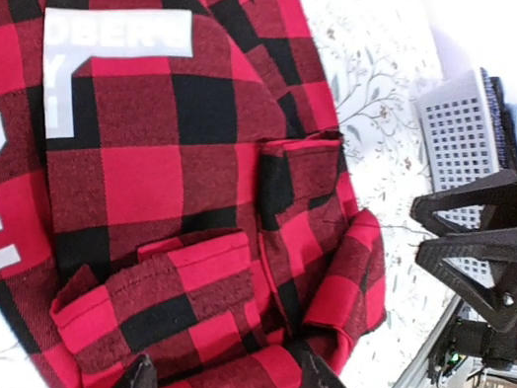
Q: Moving the basket located at (455, 119) away from the photo's centre by pushing: which side is the pusher on, left or right?
A: Left.
Q: If the basket located at (455, 119) were shoved to the left across the picture, would it head toward the edge or the middle?
A: The middle.
